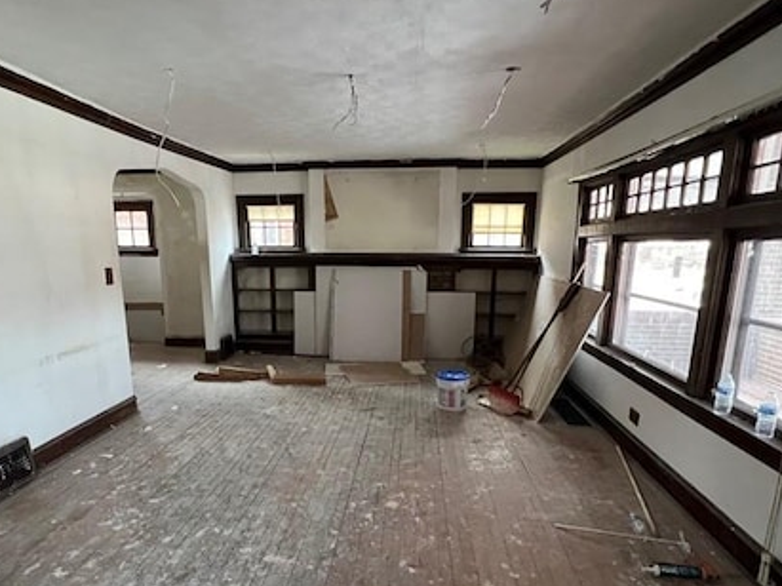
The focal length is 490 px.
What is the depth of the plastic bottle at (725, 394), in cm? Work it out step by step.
Edge pixels: (728, 373), (721, 414)
True size ~ 21.5 cm
Size in the image = sqrt((728 - 721)**2 + (414 - 373)**2) = 42 px
Depth = focal length * true size / size in the image = 490 * 21.5 / 42 = 250.8 cm
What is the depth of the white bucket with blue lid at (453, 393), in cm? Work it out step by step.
Edge pixels: (453, 369), (453, 412)
True size ~ 38.4 cm
Size in the image = 412 - 369 = 43 px
Depth = focal length * true size / size in the image = 490 * 38.4 / 43 = 437.6 cm
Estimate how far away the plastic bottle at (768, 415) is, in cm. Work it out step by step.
Edge pixels: (770, 398), (765, 437)
True size ~ 17.5 cm
Size in the image = sqrt((770 - 765)**2 + (437 - 398)**2) = 39 px
Depth = focal length * true size / size in the image = 490 * 17.5 / 39 = 219.9 cm
